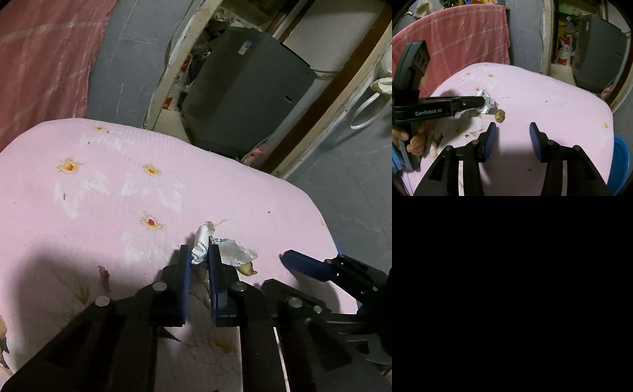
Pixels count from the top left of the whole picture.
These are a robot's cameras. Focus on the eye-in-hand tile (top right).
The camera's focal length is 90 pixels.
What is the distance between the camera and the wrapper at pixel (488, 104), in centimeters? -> 14.8 cm.
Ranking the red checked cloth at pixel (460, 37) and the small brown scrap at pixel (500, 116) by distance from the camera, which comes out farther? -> The red checked cloth.
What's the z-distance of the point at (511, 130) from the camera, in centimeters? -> 12.5 cm.
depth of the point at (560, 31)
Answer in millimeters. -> 918 mm.
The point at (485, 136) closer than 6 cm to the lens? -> No.
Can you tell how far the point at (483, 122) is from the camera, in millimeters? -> 136 mm.
